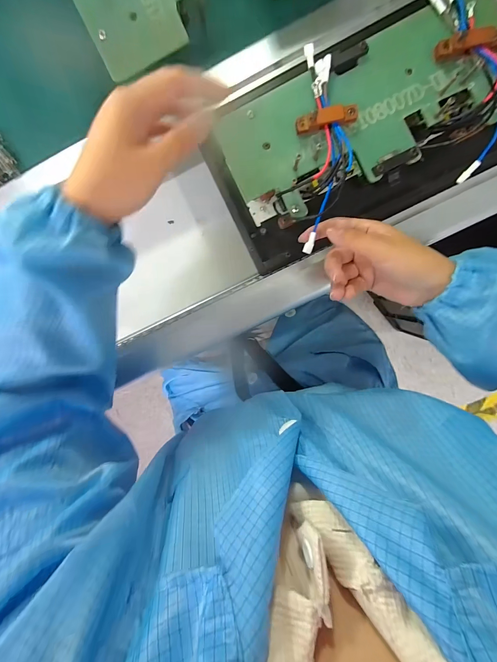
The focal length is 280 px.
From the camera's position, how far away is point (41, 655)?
0.504 ft

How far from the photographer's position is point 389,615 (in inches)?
6.20

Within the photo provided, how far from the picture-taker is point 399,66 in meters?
0.27

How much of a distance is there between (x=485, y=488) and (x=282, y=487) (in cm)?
13.4

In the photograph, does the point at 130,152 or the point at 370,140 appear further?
the point at 370,140

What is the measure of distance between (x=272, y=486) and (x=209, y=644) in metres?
0.07

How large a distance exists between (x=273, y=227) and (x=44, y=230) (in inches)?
9.30

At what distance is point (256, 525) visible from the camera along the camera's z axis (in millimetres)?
183

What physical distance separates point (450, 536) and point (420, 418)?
100mm

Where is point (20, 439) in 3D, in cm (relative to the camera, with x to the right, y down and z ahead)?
(-19.5, 8.9, 24.4)

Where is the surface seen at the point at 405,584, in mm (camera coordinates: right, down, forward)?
(72, 116, 150)

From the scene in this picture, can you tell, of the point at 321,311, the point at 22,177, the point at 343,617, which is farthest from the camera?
the point at 321,311

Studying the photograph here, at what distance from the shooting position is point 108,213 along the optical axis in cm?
19.2

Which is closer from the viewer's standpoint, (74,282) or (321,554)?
(321,554)

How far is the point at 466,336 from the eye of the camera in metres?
0.25

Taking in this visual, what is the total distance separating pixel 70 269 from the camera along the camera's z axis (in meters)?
0.19

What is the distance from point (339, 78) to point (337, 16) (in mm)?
106

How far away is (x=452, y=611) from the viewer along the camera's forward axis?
0.458 feet

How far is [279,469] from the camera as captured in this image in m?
0.21

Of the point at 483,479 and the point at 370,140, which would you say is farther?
the point at 370,140

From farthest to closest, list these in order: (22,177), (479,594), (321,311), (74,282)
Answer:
(321,311), (22,177), (74,282), (479,594)

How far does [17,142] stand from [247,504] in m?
0.50

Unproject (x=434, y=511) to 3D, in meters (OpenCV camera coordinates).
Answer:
(0.112, 0.106, 0.191)
